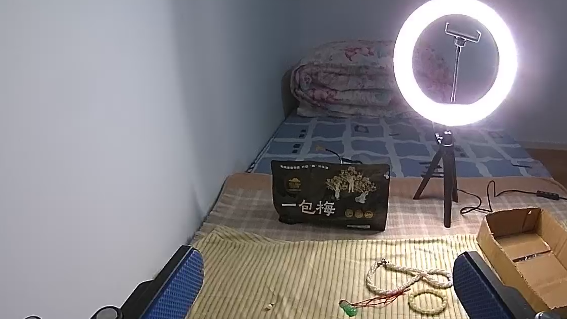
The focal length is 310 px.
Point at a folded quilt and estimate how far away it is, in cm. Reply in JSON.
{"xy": [345, 79], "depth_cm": 133.2}
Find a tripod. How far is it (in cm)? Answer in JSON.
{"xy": [455, 66], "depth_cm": 55.4}
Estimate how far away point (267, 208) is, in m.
0.714
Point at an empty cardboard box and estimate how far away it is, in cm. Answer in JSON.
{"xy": [540, 267], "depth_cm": 47.4}
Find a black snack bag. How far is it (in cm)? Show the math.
Position in the image: (331, 196)
Endpoints: (272, 189), (388, 198)
Span in pixels = √((388 − 272)² + (198 − 189)²) = 116 px
Real span ≈ 23.6 cm
Distance = focal length × real span ÷ span in pixels = 310 × 23.6 ÷ 116 = 63.1 cm
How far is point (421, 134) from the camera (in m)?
1.207
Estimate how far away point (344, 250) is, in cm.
57.6
